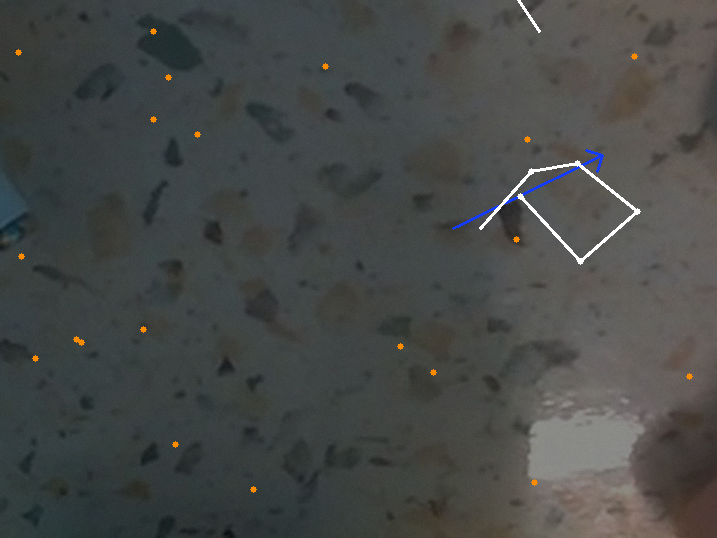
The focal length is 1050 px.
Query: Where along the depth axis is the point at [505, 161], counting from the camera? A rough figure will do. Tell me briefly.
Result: About 81 mm from the camera.
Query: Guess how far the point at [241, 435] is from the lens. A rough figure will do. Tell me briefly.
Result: Roughly 86 mm.
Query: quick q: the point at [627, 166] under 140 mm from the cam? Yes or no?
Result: Yes.
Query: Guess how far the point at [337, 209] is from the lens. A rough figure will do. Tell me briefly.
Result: Approximately 81 mm.
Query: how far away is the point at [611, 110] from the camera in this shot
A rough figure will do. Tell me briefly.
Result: Around 81 mm.
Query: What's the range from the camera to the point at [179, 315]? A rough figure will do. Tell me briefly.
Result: Looks like 82 mm.
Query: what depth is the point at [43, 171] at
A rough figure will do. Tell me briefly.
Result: 77 mm.
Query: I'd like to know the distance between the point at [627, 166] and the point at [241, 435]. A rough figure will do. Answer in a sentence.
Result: They're about 37 mm apart.
